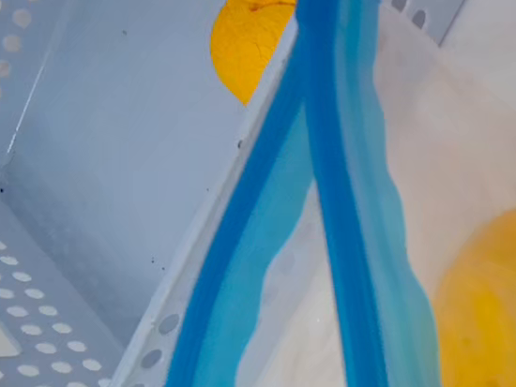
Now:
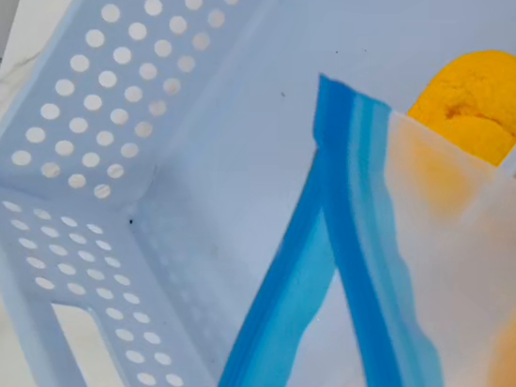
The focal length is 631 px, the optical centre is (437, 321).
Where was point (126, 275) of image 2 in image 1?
[1, 240]
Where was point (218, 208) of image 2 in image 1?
[81, 158]
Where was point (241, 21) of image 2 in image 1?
out of view
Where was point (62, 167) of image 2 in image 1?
out of view
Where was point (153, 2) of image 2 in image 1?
out of view
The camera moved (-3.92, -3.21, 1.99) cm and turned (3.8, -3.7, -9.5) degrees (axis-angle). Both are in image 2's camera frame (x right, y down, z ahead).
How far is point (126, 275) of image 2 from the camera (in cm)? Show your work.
In image 1: (1, 240)
Lens distortion: small, but non-square pixels can throw off triangulation
Depth by eye ≈ 35.0 cm
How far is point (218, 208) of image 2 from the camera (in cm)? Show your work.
In image 1: (81, 158)
Lens distortion: small, but non-square pixels can throw off triangulation
Depth by eye ≈ 35.1 cm
